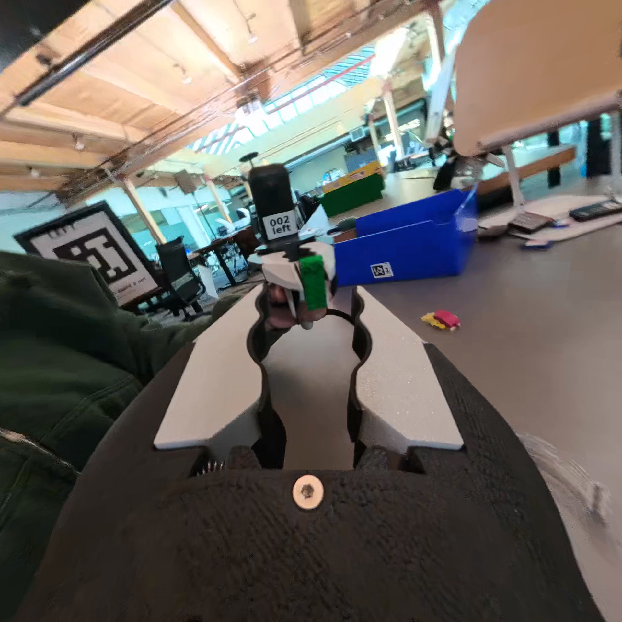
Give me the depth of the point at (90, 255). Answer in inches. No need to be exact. 31 inches
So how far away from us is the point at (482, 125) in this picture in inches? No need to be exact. 20 inches
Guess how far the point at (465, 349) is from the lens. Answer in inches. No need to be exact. 11 inches
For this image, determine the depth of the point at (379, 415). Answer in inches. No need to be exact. 3 inches
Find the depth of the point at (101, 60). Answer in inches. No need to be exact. 133 inches
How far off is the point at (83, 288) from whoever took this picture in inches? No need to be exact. 12 inches
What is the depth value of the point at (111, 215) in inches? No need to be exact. 31 inches
